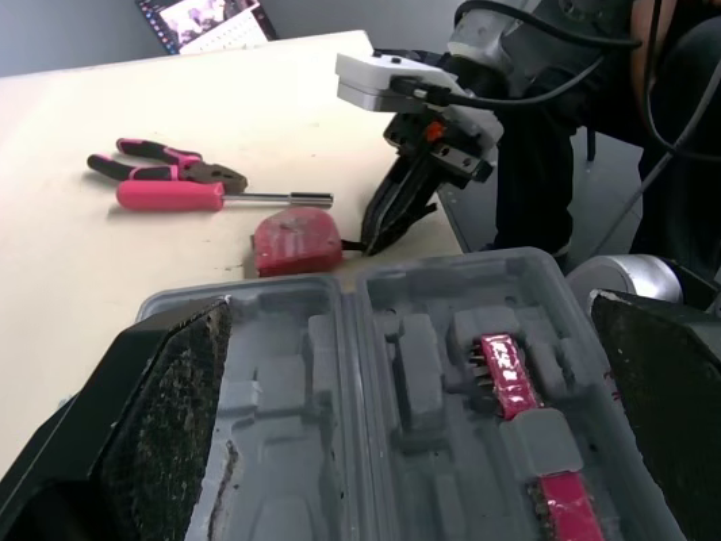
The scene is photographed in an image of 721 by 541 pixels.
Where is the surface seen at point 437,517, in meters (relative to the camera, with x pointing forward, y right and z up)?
(0.223, 0.032, -0.102)

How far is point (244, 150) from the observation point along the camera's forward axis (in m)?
0.48

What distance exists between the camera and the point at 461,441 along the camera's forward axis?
24.7 cm

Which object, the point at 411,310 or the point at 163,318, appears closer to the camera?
the point at 163,318

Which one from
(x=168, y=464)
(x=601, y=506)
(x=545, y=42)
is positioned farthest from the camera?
(x=545, y=42)

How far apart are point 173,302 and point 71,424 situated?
268 millimetres

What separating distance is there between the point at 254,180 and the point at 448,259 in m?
0.20

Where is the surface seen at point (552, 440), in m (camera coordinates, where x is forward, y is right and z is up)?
(0.224, 0.081, -0.071)

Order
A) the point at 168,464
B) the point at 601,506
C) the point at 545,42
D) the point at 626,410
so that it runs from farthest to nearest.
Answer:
the point at 545,42 → the point at 601,506 → the point at 626,410 → the point at 168,464

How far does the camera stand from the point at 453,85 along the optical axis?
28.7cm

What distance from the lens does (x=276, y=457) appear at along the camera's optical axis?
0.25m

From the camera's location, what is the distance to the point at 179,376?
0.245 feet

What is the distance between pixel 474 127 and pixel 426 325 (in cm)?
11.9

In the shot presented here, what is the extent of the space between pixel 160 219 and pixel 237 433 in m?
0.21

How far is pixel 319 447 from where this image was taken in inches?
9.88

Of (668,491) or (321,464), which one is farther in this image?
(321,464)

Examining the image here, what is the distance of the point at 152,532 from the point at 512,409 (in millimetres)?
200

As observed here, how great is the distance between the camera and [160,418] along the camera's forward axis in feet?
0.22

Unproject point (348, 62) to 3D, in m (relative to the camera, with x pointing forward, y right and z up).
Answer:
(0.277, -0.006, 0.109)

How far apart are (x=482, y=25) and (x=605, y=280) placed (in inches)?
7.79

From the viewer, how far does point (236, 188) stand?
419mm

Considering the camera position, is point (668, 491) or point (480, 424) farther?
point (480, 424)

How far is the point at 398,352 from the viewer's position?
0.28 meters
